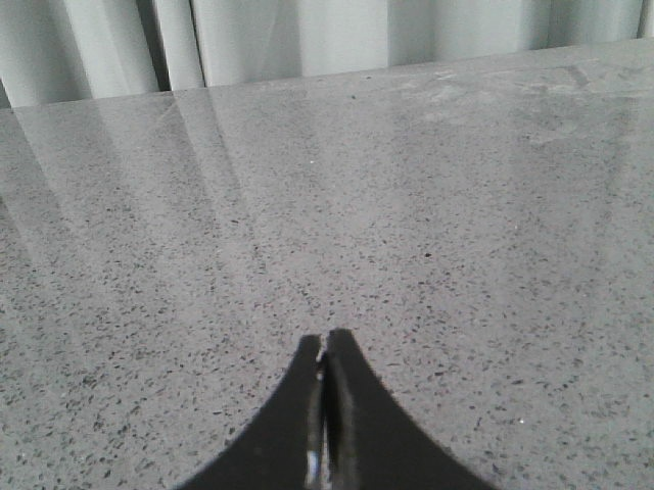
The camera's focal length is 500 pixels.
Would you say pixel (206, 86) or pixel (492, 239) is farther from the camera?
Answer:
Pixel (206, 86)
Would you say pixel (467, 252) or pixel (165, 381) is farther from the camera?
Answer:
Pixel (467, 252)
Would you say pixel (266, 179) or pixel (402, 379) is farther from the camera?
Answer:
Pixel (266, 179)
